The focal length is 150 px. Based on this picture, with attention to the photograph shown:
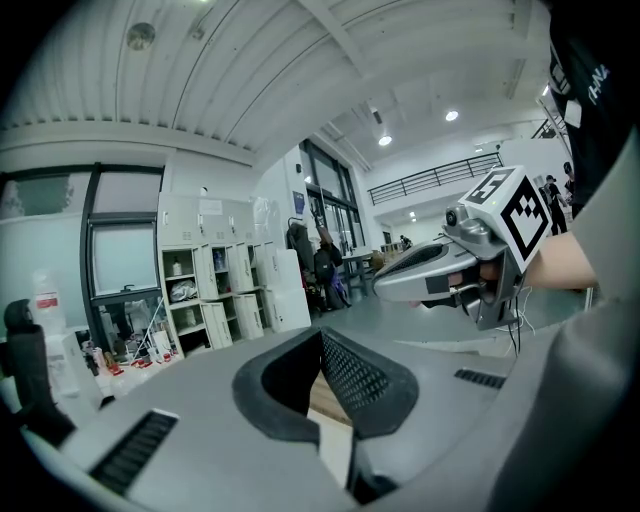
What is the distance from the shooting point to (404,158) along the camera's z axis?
5693 mm

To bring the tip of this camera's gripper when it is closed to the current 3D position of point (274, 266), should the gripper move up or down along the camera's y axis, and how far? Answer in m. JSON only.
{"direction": "down", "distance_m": 0.072}

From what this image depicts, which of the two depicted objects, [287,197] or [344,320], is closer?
[344,320]

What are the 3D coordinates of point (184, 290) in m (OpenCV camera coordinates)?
(-1.152, 0.314, 1.022)

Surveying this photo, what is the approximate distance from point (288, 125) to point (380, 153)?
240.12 inches

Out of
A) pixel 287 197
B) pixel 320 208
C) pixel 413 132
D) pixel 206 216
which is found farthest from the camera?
pixel 413 132

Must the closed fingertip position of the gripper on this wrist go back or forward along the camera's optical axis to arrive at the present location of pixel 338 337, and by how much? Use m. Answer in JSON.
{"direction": "back", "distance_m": 0.024}

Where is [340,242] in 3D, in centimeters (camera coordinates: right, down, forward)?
(62.5, -34.3, 454.2)

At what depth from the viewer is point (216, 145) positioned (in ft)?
5.169

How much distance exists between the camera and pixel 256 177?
2.184 metres

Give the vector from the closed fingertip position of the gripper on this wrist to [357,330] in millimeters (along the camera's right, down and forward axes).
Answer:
(409, 798, 1440)

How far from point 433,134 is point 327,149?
477.7 cm

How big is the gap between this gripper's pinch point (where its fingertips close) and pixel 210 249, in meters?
1.209

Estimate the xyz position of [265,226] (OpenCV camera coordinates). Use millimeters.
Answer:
(-648, -327, 1737)

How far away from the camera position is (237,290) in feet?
4.147

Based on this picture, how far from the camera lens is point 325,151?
4.882 metres

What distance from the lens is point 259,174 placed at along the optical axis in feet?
7.334

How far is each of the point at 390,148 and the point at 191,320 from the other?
818.6 cm

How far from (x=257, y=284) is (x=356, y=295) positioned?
2.069 m

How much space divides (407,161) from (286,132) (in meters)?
6.417

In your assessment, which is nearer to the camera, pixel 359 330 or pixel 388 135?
pixel 359 330

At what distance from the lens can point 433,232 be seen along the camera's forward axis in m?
6.265

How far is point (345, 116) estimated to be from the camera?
12.595ft

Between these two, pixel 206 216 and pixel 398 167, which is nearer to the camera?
pixel 206 216

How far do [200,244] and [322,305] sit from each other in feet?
6.319

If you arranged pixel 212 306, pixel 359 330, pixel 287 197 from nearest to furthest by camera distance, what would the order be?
1. pixel 212 306
2. pixel 359 330
3. pixel 287 197

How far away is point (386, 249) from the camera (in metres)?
4.793
